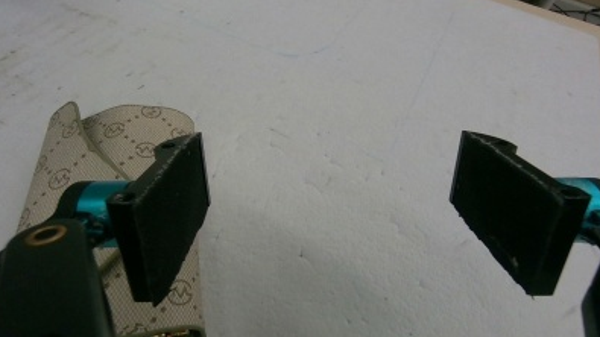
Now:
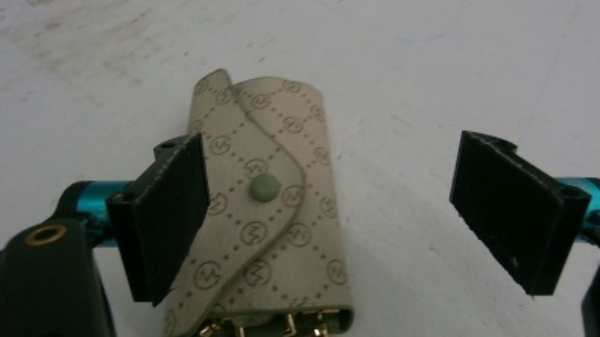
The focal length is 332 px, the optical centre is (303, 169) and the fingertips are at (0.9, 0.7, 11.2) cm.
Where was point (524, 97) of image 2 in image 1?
[401, 99]
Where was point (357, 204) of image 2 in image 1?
[228, 220]
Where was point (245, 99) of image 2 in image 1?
[99, 129]
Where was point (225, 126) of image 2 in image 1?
[67, 159]
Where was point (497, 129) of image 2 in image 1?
[373, 131]
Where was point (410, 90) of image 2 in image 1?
[291, 102]
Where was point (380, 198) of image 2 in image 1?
[252, 211]
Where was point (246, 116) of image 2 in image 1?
[91, 146]
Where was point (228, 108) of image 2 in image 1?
[72, 140]
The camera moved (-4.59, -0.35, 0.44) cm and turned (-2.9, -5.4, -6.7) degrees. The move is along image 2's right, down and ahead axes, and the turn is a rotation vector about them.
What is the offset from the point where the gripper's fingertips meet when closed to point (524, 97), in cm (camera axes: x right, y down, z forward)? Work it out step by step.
In image 1: (401, 99)
Lens distortion: small
Corrected for the turn = (401, 99) rotated by (2.9, 5.4, 6.7) degrees = (446, 93)
Disparity in x = 446 - 524 = -78 px
Pixels from centre = 446 - 303 = 143 px
Depth = (focal length × move right - pixels from centre × move ahead) / disparity = (332 × (-4.59) - 143 × 0.44) / (-78) = (-1523.88 - 62.92) / (-78) = -1586.8 / (-78) = 20.3 cm
Right of the camera ≈ 13.7 cm
Down from the camera ≈ -4.4 cm
From the fingertips = (right, down, depth) - fingertips = (13.7, -4.4, 20.3) - (0.9, 0.7, 11.2) = (12.8, -5.1, 9.1) cm
If I closed now, would that point be between the fingertips? no
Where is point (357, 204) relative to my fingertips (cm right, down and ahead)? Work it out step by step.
In image 1: (228, 220)
Lens distortion: small
Corrected for the turn = (228, 220) rotated by (2.9, 5.4, 6.7) degrees = (256, 195)
Disparity in x = 256 - 357 = -101 px
Pixels from centre = 256 - 303 = -47 px
Depth = (focal length × move right - pixels from centre × move ahead) / disparity = (332 × (-4.59) - (-47) × 0.44) / (-101) = (-1523.88 - (-20.68)) / (-101) = -1503.2 / (-101) = 14.9 cm
Right of the camera = (x - centre x) × depth / focal length = (357 - 303) × 14.9 / 332 = 2.4 cm
Down from the camera = (y - centre y) × depth / focal length = (204 - 169) × 14.9 / 332 = 1.6 cm
From the fingertips = (right, down, depth) - fingertips = (2.4, 1.6, 14.9) - (0.9, 0.7, 11.2) = (1.5, 0.9, 3.7) cm
If I closed now, would that point be between the fingertips? no
